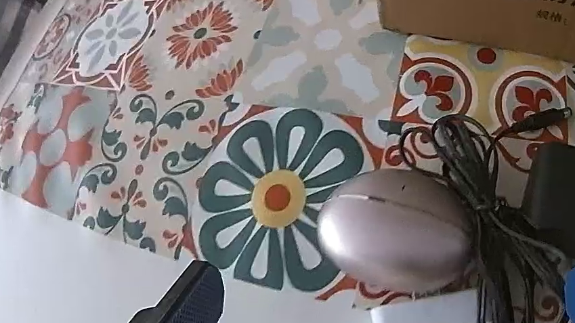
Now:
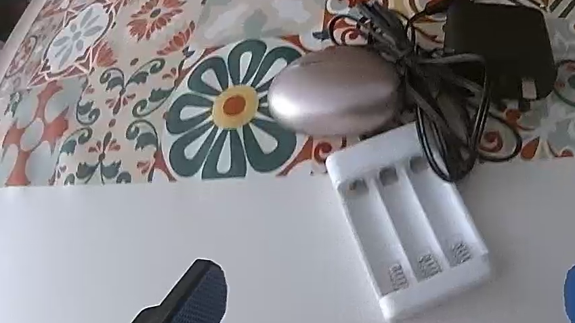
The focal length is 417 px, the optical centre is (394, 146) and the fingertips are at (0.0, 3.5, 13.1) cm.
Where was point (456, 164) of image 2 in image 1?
out of view
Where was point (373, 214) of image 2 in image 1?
out of view
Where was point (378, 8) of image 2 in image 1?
[462, 125]
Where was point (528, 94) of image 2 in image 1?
out of view
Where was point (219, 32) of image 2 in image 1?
[269, 85]
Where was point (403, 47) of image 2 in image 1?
[483, 199]
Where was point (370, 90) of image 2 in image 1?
[435, 247]
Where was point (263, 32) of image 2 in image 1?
[321, 101]
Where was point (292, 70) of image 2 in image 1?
[352, 196]
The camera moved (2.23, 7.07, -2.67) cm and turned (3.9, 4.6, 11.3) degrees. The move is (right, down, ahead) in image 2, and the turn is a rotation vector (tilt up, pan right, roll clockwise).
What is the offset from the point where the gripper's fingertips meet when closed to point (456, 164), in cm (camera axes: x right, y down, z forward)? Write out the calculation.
Match in image 1: out of view, so can't triangulate
Depth by eye: about 17.0 cm
Right of the camera = (x - centre x) * depth / focal length = (456 - 394) * 17.0 / 417 = 2.5 cm
Down from the camera = (y - centre y) * depth / focal length = (164 - 146) * 17.0 / 417 = 0.7 cm
Offset = (right, down, depth) - fingertips = (2.5, 0.7, 17.0) - (0.0, 3.5, 13.1) = (2.5, -2.8, 3.9) cm
Between the fingers? no
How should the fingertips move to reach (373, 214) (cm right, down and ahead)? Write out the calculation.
Match in image 1: out of view, so can't triangulate
Depth by eye: about 17.2 cm
Right of the camera = (x - centre x) * depth / focal length = (373 - 394) * 17.2 / 417 = -0.9 cm
Down from the camera = (y - centre y) * depth / focal length = (214 - 146) * 17.2 / 417 = 2.8 cm
Offset = (right, down, depth) - fingertips = (-0.9, 2.8, 17.2) - (0.0, 3.5, 13.1) = (-0.9, -0.7, 4.1) cm
Between the fingers? no
